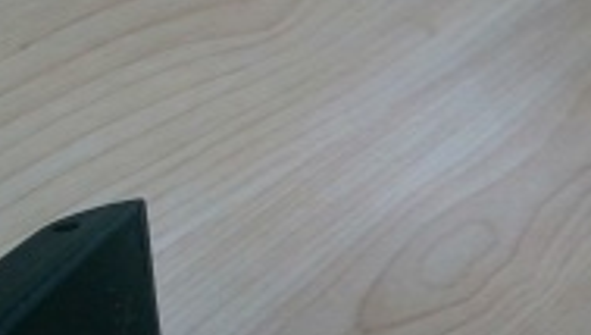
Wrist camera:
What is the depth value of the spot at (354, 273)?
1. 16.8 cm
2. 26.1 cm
1.
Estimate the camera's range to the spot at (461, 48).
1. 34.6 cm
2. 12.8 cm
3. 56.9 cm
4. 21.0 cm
4.
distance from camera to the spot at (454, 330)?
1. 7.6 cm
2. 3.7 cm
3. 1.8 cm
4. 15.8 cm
4.
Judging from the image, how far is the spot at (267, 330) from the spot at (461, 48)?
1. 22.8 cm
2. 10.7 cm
2.
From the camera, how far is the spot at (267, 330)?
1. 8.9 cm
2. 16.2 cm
2.
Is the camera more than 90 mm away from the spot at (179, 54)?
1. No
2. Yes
2.
